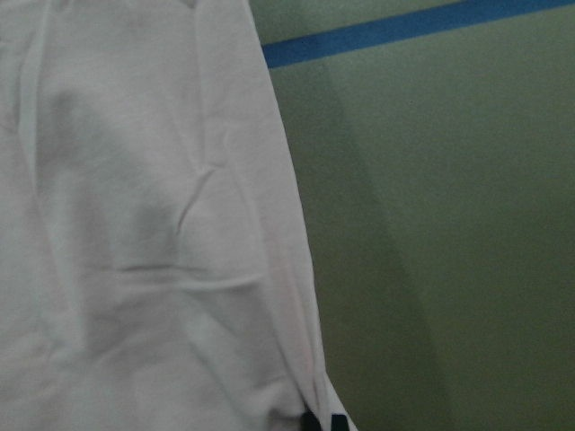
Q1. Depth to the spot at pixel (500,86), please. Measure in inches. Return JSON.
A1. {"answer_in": 6.3}

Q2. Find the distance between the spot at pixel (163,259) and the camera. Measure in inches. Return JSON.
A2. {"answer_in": 6.6}

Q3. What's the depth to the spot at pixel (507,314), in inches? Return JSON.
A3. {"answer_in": 6.3}

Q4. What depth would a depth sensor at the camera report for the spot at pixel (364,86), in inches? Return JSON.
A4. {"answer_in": 6.5}

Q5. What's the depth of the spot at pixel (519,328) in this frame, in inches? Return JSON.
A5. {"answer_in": 6.3}

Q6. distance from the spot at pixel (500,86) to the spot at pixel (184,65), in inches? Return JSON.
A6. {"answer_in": 4.9}

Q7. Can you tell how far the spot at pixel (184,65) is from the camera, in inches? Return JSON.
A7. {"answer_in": 6.6}

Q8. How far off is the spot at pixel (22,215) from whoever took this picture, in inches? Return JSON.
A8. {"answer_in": 6.9}

